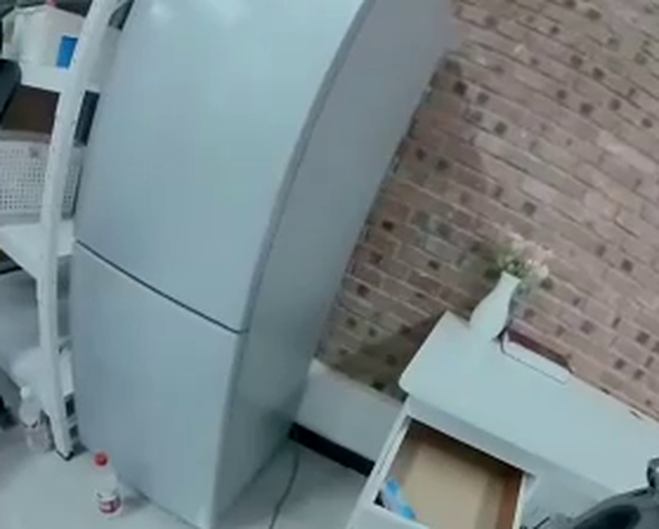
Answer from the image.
**Can you estimate how far the spot at (192, 362) is from the spot at (589, 327) in millimetres? Format: JSON**
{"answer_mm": 1203}

**Depth reading at the spot at (294, 62) in millimetres? Format: JSON**
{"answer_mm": 640}

**Is distance camera to the spot at (277, 471) smaller than 600 millimeters? Format: JSON**
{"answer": false}

**Which is nearest the camera out of the spot at (317, 312) and the spot at (192, 468)? Format: JSON**
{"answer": "spot at (192, 468)"}

